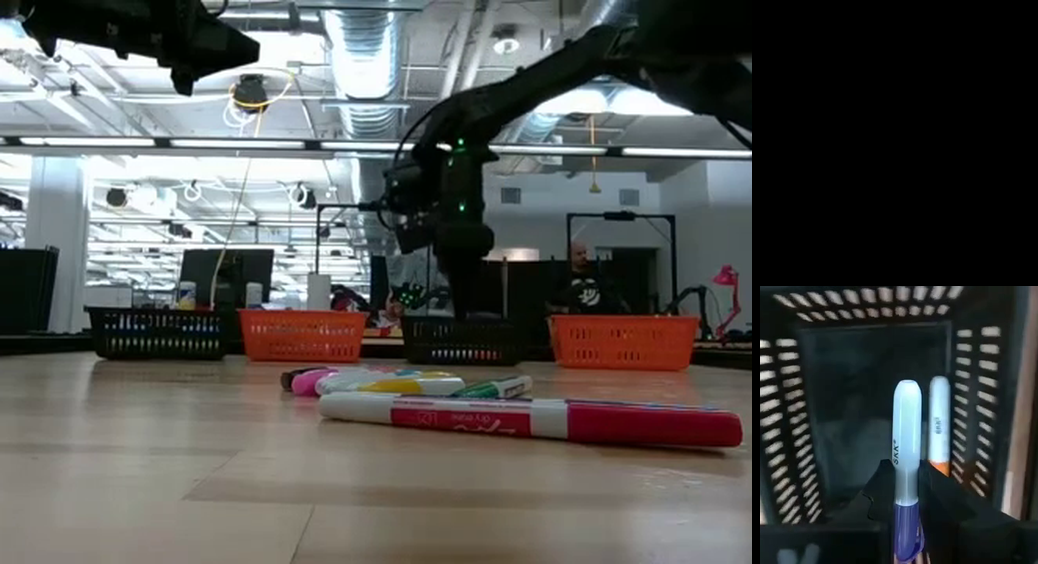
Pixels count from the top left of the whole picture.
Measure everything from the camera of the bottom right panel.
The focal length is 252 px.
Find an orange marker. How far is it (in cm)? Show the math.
Position in the image: (940, 425)
Endpoints: (929, 425), (949, 426)
Apparent span = sqrt((949 - 929)**2 + (426 - 425)**2) = 20 px
Real span ~ 1.2 cm
Depth = focal length * real span / apparent span = 252 * 1.2 / 20 = 15.1 cm
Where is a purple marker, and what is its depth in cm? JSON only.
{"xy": [905, 441], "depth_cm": 9.3}
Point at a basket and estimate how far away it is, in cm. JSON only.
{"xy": [781, 410], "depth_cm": 12.5}
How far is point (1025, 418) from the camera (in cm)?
15.3
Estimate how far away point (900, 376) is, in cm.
14.6
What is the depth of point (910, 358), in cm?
14.3
